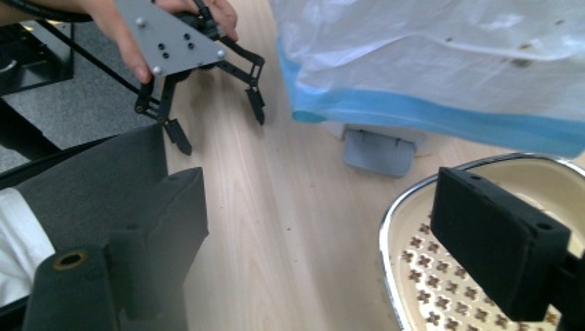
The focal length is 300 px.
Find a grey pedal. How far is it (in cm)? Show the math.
Pixel: (377, 153)
Edges: (346, 145), (411, 161)
Span in the image = sqrt((411 - 346)^2 + (161 - 145)^2) = 67 px
Physical span ≈ 6.5 cm
Depth = focal length * physical span / span in the image = 300 * 6.5 / 67 = 29.1 cm
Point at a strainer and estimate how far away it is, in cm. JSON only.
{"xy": [439, 301], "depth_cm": 18.4}
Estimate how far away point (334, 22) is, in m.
0.14
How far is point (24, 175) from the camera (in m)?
0.50
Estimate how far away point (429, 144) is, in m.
0.30
